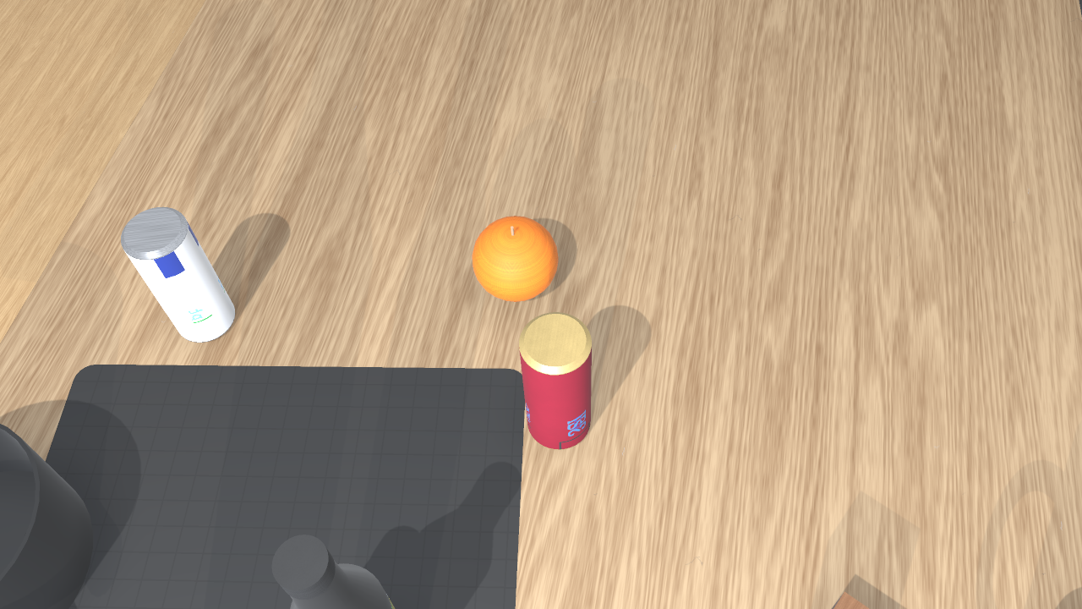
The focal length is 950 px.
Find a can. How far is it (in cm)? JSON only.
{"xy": [178, 273], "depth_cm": 77.3}
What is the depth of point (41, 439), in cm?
81.0
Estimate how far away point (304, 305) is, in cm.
87.6
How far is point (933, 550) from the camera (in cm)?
72.9
